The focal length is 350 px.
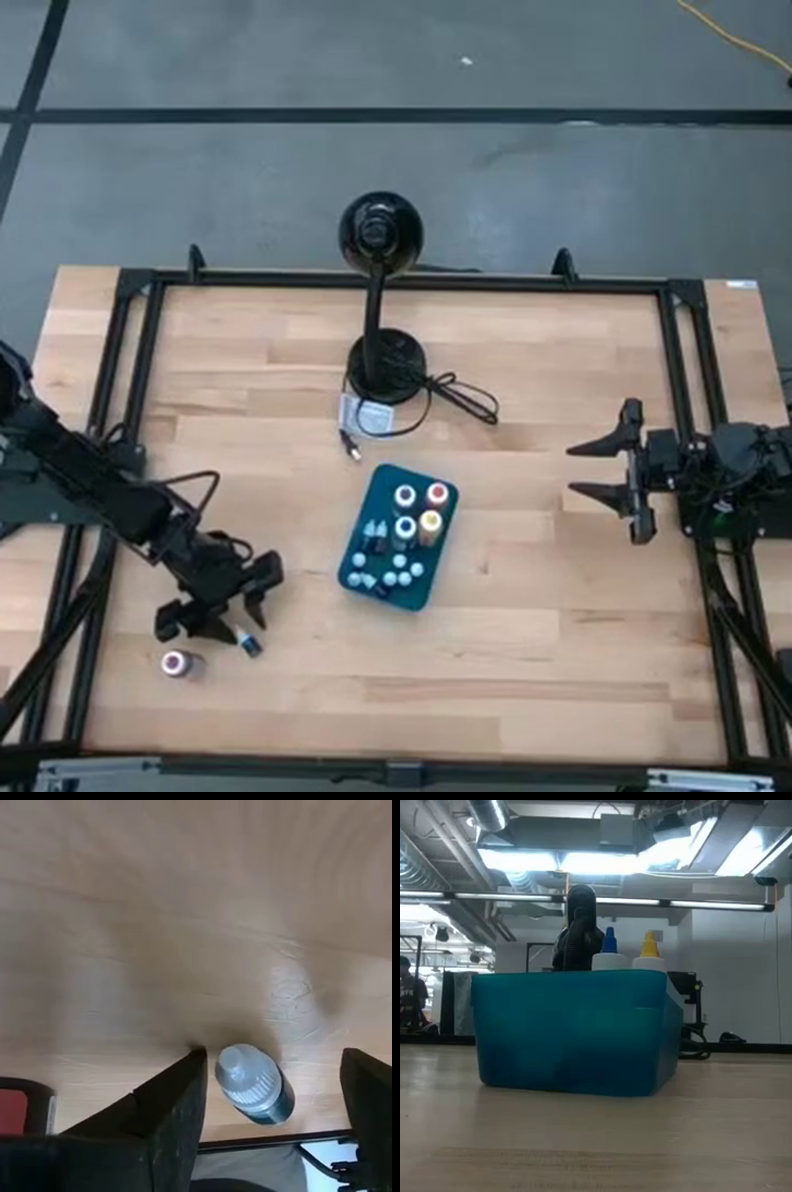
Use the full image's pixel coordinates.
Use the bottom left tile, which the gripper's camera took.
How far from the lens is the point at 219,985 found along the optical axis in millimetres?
78

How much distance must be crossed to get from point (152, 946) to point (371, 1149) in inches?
2.73

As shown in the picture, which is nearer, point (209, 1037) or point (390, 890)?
point (390, 890)

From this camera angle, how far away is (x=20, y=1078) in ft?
0.357

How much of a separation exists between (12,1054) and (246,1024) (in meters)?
0.061

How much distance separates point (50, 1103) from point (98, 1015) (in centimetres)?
4.9

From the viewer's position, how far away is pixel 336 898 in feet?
0.195

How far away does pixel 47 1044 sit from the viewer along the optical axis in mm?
93

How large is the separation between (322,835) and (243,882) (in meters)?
0.013

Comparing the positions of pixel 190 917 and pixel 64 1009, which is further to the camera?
pixel 64 1009

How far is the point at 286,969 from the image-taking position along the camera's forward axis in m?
0.074

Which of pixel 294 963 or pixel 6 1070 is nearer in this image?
pixel 294 963

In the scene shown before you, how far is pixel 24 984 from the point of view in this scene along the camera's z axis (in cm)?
7.3

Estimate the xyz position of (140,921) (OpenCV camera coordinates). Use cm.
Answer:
(-0.9, -1.3, 6.1)

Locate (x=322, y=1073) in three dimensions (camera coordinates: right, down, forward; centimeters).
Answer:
(4.8, 2.9, 13.0)

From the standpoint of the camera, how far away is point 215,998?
0.083 metres

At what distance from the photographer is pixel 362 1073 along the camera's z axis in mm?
83
